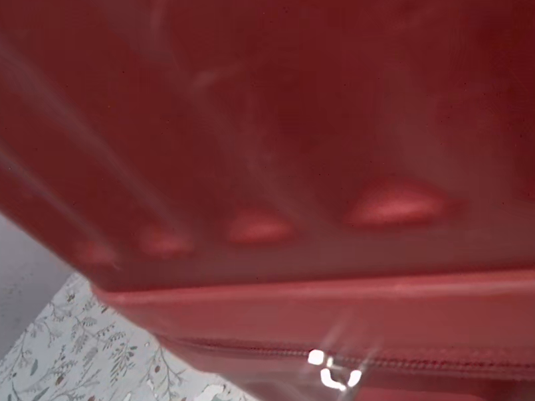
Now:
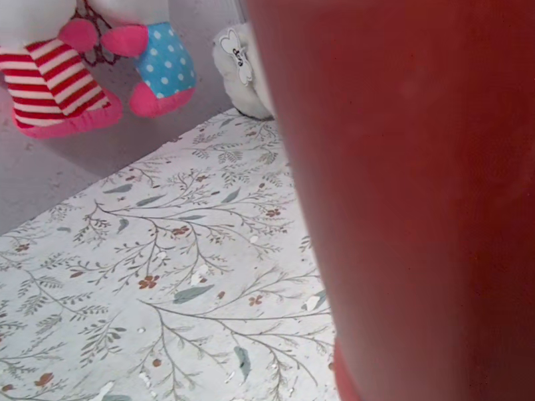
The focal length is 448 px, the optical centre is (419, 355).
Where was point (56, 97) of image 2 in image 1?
hidden
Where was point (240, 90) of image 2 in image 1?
hidden
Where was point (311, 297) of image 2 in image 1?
hidden
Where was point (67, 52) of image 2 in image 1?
hidden
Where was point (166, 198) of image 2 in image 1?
hidden
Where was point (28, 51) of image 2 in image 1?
hidden
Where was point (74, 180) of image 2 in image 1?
hidden
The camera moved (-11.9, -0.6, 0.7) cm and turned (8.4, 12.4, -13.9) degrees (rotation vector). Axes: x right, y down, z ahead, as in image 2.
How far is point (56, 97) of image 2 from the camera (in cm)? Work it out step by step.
Match in image 1: hidden, so can't triangulate
Depth by eye ~ 49.8 cm
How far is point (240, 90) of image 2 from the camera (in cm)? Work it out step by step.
Match in image 1: hidden, so can't triangulate
Depth by eye ~ 58.3 cm
